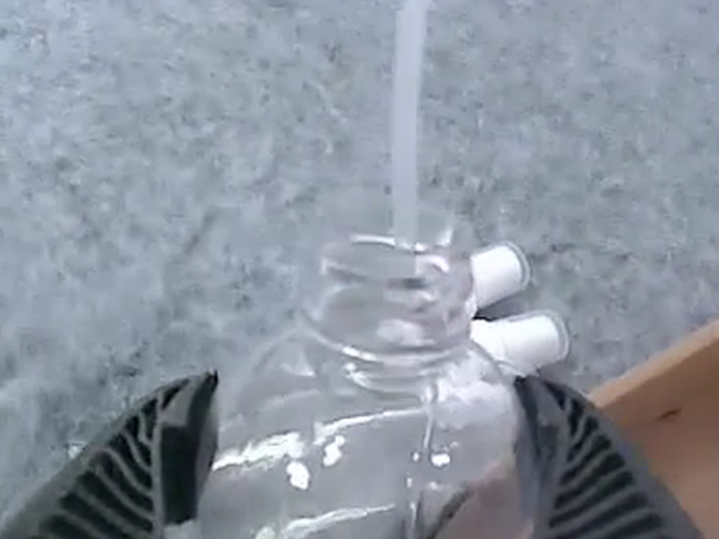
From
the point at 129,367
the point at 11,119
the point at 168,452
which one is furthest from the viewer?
the point at 11,119

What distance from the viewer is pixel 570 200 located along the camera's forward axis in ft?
1.203

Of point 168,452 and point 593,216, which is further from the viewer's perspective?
point 593,216

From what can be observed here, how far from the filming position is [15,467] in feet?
0.865

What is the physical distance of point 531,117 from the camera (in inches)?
15.42

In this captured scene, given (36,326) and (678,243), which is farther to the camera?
(678,243)

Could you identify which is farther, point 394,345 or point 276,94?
point 276,94

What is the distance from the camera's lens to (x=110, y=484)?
100 mm

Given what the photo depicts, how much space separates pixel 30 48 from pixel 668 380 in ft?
0.854

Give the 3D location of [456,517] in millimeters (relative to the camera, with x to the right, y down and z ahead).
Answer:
(12, 30, 115)

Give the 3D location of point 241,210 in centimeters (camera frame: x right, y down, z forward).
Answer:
(-4.2, -2.1, 33.0)

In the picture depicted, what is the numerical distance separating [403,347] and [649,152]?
1.002 ft

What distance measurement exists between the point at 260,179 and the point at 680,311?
163mm

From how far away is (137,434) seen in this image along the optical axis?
0.360 feet

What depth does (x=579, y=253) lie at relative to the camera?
351mm

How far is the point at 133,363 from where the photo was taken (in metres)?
0.288

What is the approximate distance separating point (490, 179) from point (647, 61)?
127 mm

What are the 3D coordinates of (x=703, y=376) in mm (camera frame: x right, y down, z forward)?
(107, 33, 290)

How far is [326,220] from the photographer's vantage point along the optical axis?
13.17 inches

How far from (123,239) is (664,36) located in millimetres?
284

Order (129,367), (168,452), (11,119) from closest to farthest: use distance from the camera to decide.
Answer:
1. (168,452)
2. (129,367)
3. (11,119)

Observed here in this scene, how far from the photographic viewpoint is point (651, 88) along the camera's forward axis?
421 mm

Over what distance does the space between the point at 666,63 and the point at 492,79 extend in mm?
96
